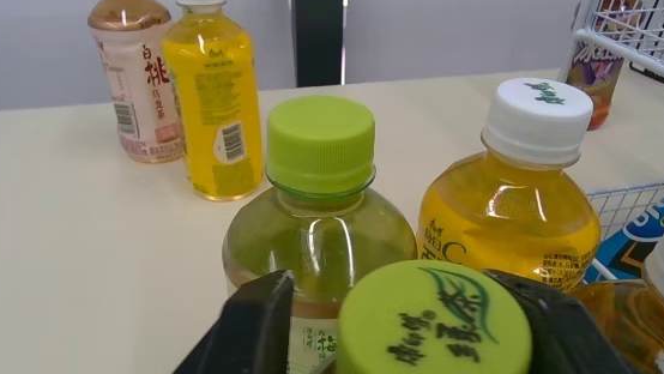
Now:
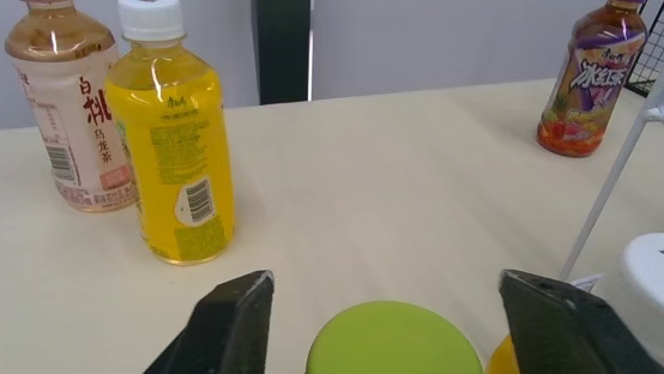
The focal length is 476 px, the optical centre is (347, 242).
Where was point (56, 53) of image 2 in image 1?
[126, 24]
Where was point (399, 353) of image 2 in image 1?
[322, 108]
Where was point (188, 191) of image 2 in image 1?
[224, 131]
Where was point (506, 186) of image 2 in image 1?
hidden
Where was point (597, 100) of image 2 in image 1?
[598, 73]
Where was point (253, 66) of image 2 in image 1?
[292, 62]
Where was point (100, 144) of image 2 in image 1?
[156, 102]
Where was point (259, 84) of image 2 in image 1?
[297, 74]
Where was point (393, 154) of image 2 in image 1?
[409, 125]
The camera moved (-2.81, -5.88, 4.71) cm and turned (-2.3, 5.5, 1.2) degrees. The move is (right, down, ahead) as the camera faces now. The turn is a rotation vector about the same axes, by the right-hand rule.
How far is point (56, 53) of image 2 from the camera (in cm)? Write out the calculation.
Match in image 1: (126, 24)
Lens distortion: small
Without the rotation = (126, 24) rotated by (2.3, -5.5, -1.2) degrees = (57, -6)
Parallax in y = -6 - 53 = -59 px
Pixels from centre = -6 - 242 = -248 px
Depth = (focal length · move down - pixels from centre · move ahead) / parallax = (476 · (-5.88) - (-248) · 4.71) / (-59) = (-2798.88 - (-1168.08)) / (-59) = -1630.8 / (-59) = 27.6 cm
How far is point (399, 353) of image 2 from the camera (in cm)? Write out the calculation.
Match in image 1: (322, 108)
Lens distortion: small
Without the rotation = (322, 108) rotated by (2.3, -5.5, -1.2) degrees = (272, 87)
Parallax in y = 87 - 353 = -266 px
Pixels from centre = 87 - 242 = -155 px
Depth = (focal length · move down - pixels from centre · move ahead) / parallax = (476 · (-5.88) - (-155) · 4.71) / (-266) = (-2798.88 - (-730.05)) / (-266) = -2068.83 / (-266) = 7.8 cm
